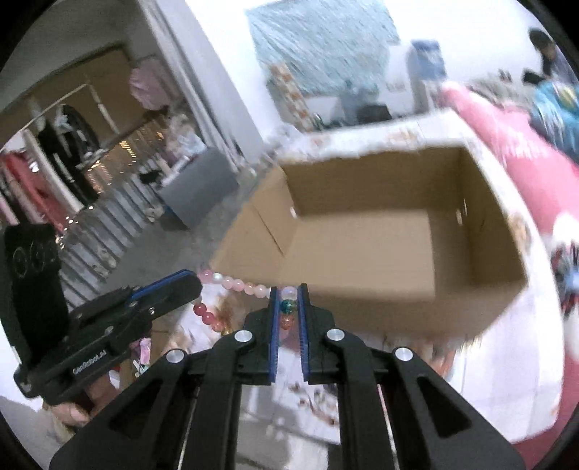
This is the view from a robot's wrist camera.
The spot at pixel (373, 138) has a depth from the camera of 554 millimeters.
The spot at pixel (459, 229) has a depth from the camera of 255 millimeters.
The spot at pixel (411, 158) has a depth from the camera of 269 millimeters.
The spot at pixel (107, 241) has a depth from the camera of 1830 millimeters.
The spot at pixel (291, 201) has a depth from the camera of 393 millimeters.
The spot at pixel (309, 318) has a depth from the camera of 90 millimeters.
